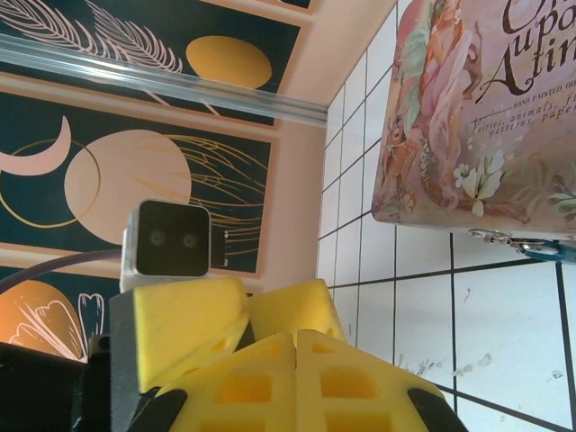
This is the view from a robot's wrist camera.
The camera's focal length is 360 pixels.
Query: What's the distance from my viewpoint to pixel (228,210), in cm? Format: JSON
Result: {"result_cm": 78.3}
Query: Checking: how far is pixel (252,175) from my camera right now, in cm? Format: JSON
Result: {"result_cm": 81.3}
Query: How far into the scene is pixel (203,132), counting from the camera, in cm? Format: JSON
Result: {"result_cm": 80.9}
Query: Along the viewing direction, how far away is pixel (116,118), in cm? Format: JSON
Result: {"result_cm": 77.0}
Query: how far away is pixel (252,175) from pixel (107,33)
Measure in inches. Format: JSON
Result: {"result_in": 15.7}
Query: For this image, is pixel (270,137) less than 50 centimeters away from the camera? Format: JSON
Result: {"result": false}
